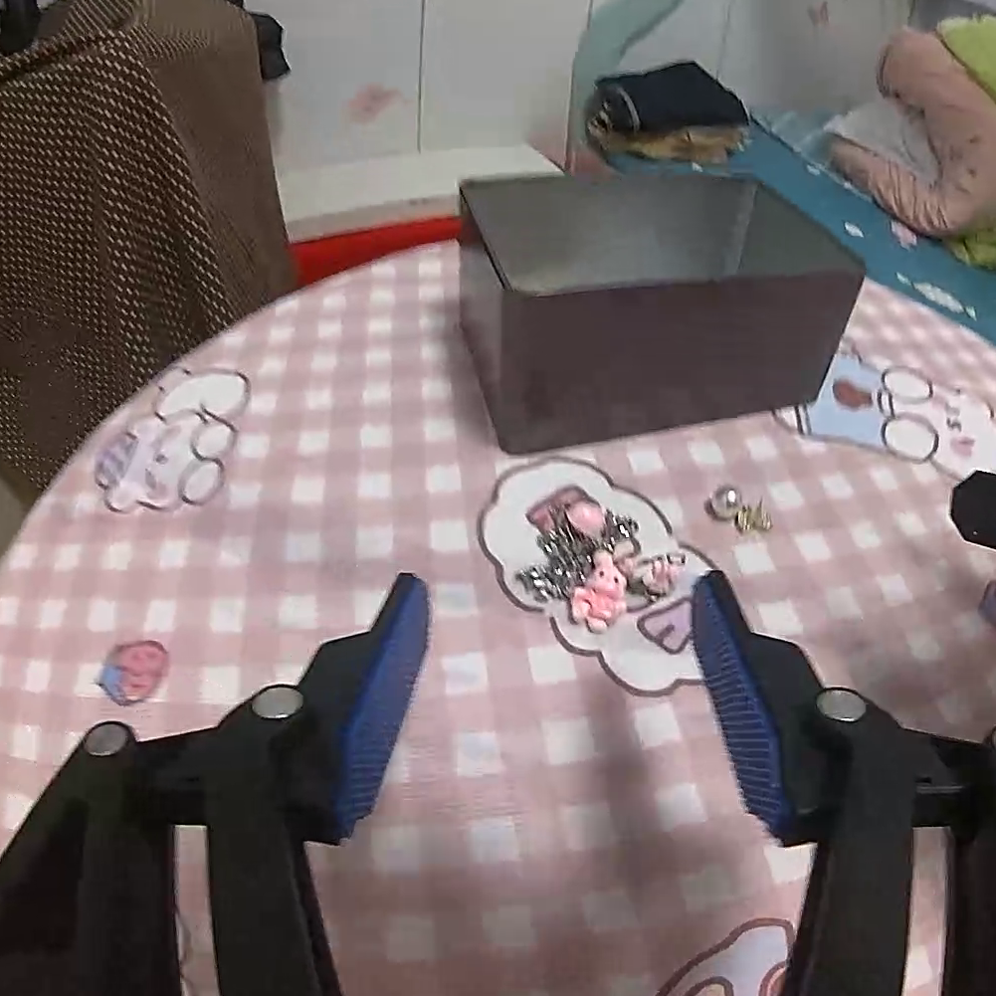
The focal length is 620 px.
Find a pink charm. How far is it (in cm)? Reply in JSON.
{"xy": [598, 602], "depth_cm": 18.0}
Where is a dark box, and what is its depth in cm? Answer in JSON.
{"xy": [620, 305], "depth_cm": 19.0}
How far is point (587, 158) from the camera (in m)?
1.411
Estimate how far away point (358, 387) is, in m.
0.244
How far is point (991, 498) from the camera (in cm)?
12.6
